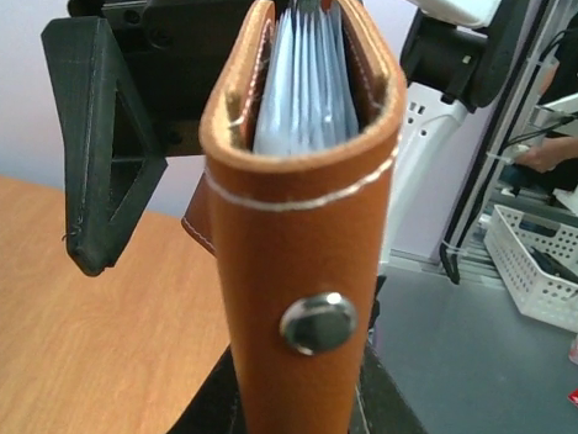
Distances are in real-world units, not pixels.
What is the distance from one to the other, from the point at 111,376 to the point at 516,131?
0.658 meters

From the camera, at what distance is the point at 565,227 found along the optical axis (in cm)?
99.8

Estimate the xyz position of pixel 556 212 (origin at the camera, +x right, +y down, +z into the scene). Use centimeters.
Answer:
(70.6, -1.2, 125.7)

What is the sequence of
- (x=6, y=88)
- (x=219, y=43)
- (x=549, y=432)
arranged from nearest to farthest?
(x=219, y=43), (x=549, y=432), (x=6, y=88)

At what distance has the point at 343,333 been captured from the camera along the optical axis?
4.5 centimetres

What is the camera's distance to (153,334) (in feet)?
1.819

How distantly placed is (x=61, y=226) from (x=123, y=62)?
59.9cm

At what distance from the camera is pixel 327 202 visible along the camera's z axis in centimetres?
3.7

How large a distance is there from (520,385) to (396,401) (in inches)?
26.15

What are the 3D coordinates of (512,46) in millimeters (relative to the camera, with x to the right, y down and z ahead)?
(206, -157, 431)

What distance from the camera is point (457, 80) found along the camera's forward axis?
441mm

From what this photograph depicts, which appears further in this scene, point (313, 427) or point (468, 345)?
point (468, 345)

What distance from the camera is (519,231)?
984 mm

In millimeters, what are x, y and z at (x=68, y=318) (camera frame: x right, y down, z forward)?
(-244, 112, 542)

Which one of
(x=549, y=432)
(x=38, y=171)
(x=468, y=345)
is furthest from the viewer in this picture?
(x=38, y=171)

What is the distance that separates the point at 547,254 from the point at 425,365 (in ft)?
1.547

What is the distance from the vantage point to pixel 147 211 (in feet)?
2.583

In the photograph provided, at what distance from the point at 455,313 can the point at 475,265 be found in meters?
0.193

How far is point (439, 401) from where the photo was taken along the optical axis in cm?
57.4

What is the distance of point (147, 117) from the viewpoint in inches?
6.99

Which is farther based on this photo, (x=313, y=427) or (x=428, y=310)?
(x=428, y=310)

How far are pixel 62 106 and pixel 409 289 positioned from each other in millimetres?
706

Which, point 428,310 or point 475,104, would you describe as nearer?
point 475,104
